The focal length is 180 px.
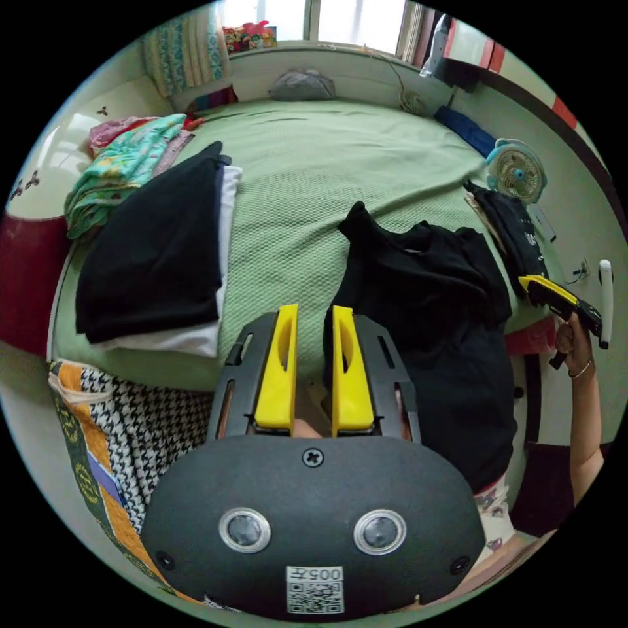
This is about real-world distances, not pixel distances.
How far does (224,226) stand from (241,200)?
3.48 inches

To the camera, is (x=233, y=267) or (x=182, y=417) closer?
(x=233, y=267)

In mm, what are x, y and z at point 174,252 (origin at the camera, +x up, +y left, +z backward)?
(97, 206, -211)

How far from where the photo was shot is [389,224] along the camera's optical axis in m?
0.312

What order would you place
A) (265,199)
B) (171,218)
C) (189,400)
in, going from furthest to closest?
(189,400) → (265,199) → (171,218)

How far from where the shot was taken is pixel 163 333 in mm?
220

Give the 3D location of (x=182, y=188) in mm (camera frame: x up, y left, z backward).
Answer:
(224, 229, -217)

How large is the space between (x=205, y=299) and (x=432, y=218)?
47.0cm

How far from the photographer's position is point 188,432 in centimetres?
39.9

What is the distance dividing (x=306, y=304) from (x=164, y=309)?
21.2 centimetres

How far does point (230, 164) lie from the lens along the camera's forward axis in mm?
313

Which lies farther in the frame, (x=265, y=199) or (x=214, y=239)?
(x=265, y=199)

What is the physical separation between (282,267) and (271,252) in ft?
0.114

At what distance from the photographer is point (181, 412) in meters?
0.395

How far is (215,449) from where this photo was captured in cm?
4.6

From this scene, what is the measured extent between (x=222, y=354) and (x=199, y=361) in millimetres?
45

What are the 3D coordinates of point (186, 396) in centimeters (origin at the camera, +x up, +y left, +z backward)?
(-22.3, 37.4, -42.6)

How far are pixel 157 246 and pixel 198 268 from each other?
82 mm

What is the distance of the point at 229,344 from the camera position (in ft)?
0.826

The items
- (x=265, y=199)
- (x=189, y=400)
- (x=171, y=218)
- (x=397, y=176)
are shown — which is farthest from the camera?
(x=189, y=400)

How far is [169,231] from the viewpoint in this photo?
0.209m

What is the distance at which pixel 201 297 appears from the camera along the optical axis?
229mm

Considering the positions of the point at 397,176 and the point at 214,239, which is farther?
the point at 397,176
